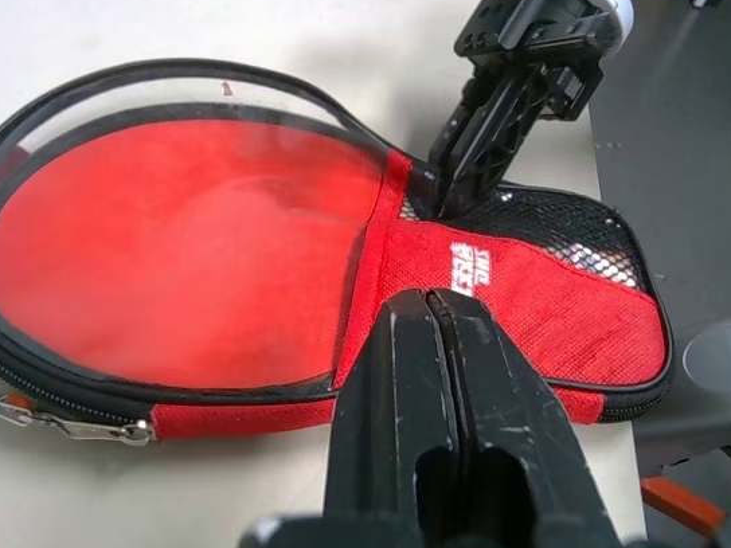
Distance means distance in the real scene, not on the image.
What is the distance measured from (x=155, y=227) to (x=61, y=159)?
5.4 cm

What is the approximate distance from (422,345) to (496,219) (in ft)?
0.558

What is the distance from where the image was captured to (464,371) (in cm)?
6.8

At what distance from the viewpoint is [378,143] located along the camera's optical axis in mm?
243

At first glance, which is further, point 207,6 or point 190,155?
point 207,6

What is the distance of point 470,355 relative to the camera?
0.234 ft

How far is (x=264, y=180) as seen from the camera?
0.229 meters

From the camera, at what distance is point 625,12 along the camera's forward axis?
0.658 ft

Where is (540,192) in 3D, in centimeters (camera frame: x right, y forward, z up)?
(8.2, 24.3, 3.8)

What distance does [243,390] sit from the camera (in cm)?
16.2

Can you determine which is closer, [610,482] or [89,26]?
[610,482]

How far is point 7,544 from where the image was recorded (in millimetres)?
147

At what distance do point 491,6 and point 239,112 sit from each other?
0.122m

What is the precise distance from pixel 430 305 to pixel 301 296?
11.1 centimetres

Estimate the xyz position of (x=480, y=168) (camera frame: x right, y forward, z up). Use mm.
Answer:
(50, 227, 46)

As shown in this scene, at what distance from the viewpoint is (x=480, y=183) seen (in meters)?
0.230

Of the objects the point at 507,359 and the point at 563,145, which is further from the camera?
the point at 563,145

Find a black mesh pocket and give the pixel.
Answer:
[563,224]
